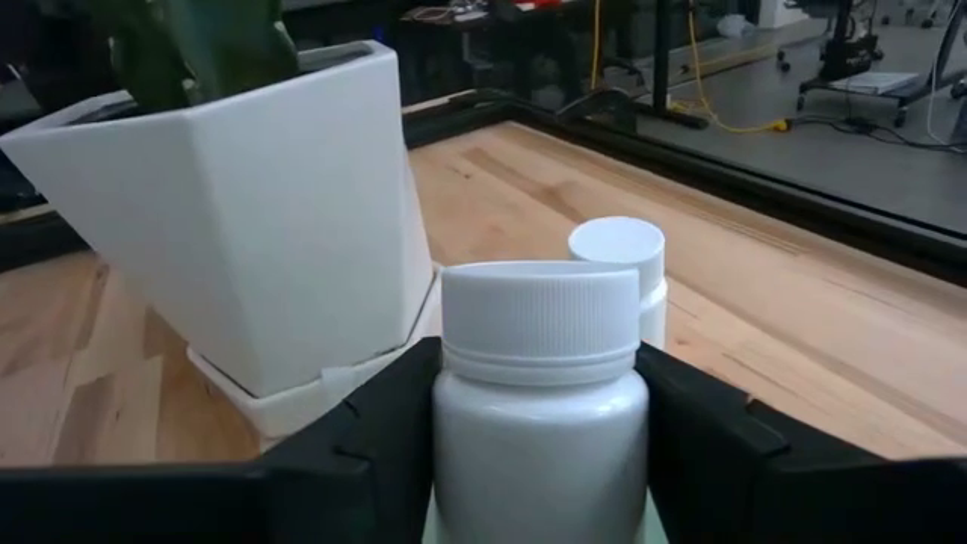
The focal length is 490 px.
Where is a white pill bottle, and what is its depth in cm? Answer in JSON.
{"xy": [538, 401], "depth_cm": 7.8}
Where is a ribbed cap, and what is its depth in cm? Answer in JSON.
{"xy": [532, 363], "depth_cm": 7.8}
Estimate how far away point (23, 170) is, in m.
0.16
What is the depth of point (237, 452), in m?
0.21
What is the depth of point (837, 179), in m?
2.14
